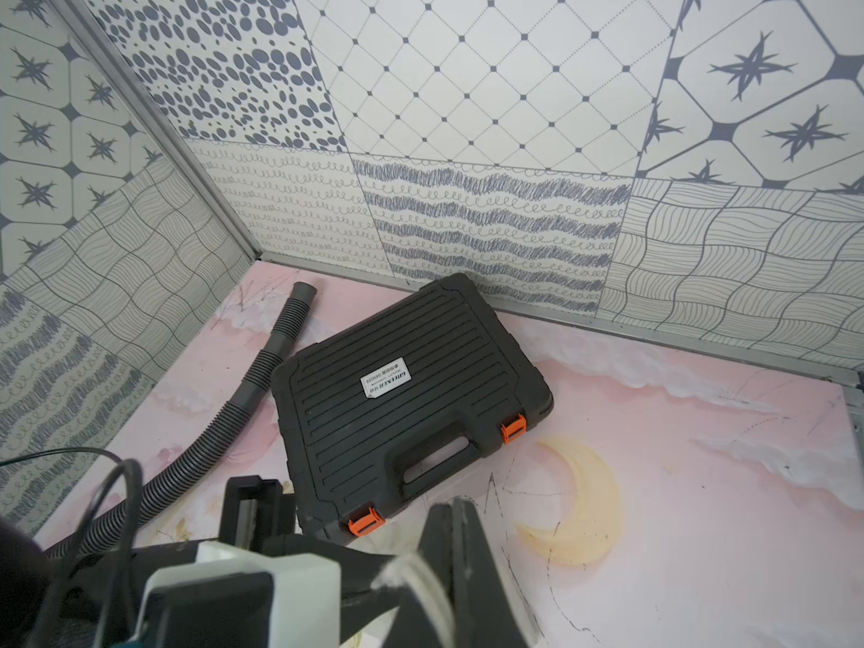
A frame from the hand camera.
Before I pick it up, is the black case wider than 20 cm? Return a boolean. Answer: true
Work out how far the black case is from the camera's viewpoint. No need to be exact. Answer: 50 cm
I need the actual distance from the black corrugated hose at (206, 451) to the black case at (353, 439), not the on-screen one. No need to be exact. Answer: 26 cm
